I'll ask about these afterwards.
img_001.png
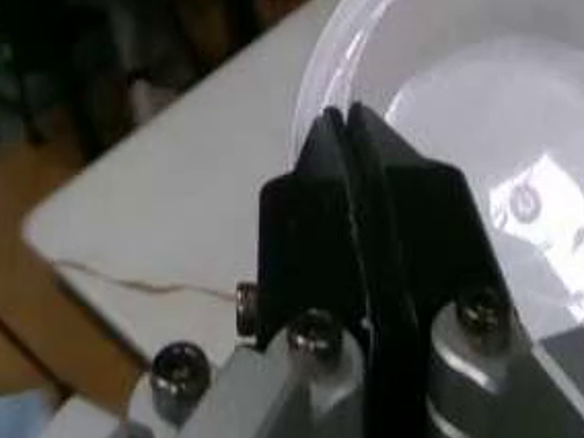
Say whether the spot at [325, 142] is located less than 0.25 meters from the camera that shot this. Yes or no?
Yes
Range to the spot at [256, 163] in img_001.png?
Around 0.550 meters.
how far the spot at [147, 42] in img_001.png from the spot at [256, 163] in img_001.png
1.540 meters
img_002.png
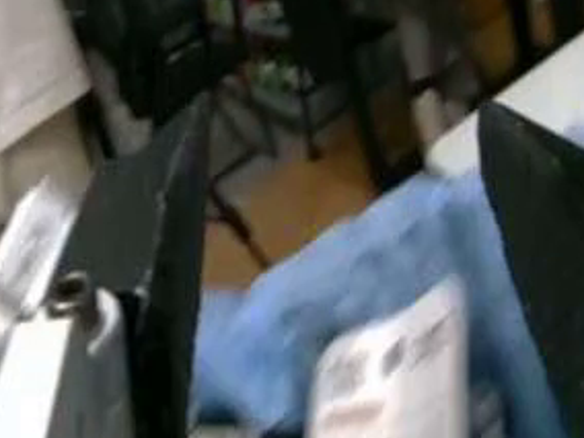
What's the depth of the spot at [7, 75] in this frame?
Approximately 0.956 meters.
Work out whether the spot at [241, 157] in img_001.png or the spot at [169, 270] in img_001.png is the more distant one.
The spot at [241, 157] in img_001.png is deeper.
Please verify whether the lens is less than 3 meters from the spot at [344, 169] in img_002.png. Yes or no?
Yes
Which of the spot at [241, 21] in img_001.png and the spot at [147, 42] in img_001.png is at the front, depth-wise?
Going with the spot at [241, 21] in img_001.png.
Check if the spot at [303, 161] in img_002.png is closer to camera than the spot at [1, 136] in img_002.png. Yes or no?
No
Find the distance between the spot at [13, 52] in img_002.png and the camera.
Close to 0.956 meters.
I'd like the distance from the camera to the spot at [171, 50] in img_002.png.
Estimated at 3.487 meters.
